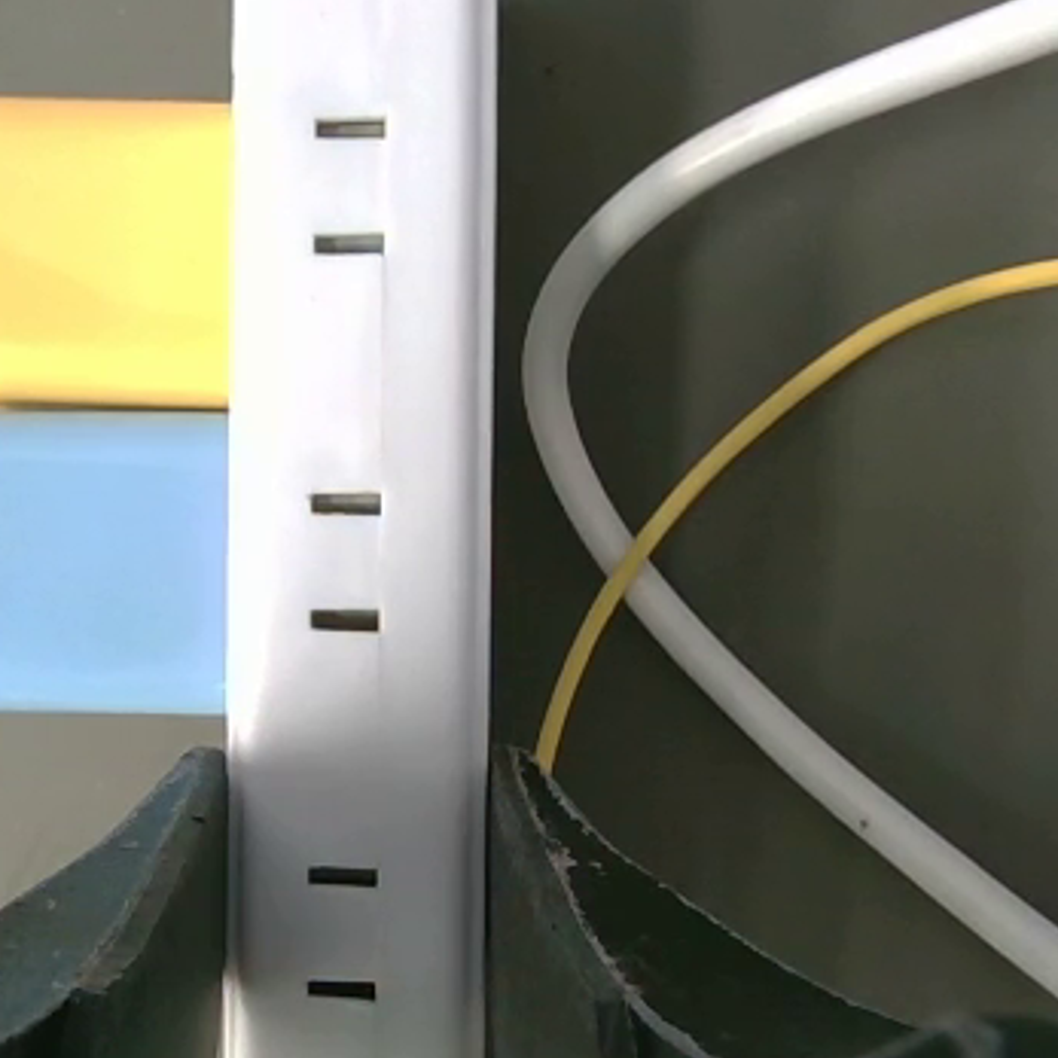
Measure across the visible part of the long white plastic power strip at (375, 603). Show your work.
Actual size ≈ 2.9 cm
Opposite edges: (229, 602), (486, 604)
Size in the image = √((486 − 229)² + (604 − 602)²) = 257 px
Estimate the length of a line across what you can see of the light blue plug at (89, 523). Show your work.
Actual size ≈ 4.1 cm
Opposite edges: (89, 413), (89, 711)
Size in the image = 711 − 413 = 298 px
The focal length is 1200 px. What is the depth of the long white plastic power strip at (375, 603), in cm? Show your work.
Distance = focal length × actual size / size in the image = 1200 × 2.9 / 257 = 13.5 cm
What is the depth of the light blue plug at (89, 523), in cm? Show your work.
Distance = focal length × actual size / size in the image = 1200 × 4.1 / 298 = 16.5 cm
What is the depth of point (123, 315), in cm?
15.8
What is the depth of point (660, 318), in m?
0.180
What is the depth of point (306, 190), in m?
0.132
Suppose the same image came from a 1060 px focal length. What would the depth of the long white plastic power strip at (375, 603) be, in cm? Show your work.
Distance = focal length × actual size / size in the image = 1060 × 2.9 / 257 = 12.0 cm
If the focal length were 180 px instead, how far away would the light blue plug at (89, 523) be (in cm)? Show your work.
Distance = focal length × actual size / size in the image = 180 × 4.1 / 298 = 2.5 cm
